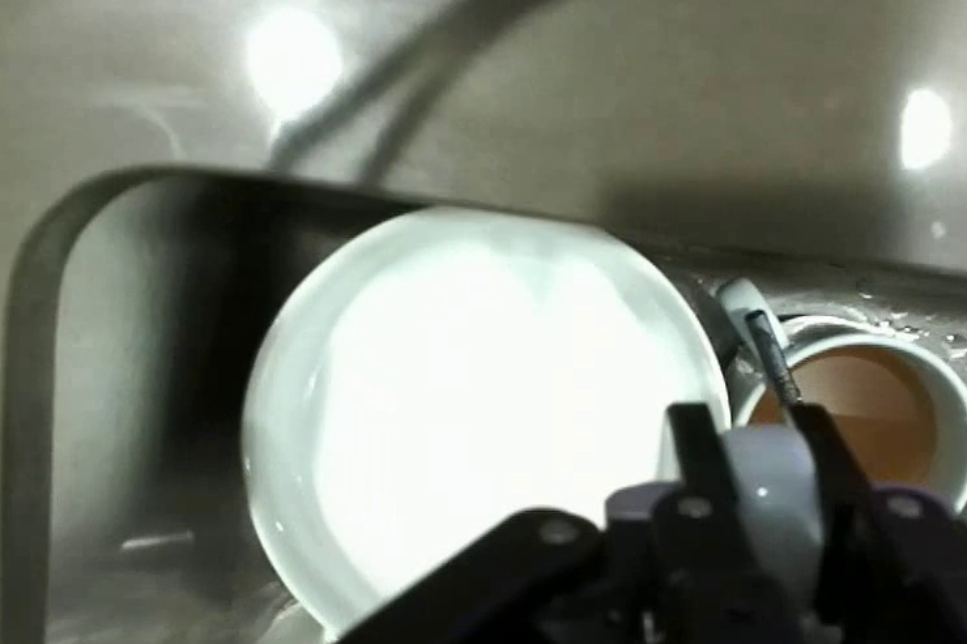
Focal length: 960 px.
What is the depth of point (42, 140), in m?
0.186
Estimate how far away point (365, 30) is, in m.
0.184
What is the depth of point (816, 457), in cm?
14.9
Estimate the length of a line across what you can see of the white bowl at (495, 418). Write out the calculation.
True size ≈ 15.4 cm
Opposite edges: (245, 482), (675, 288)
Apparent size = √((675 − 245)² + (482 − 288)²) = 472 px
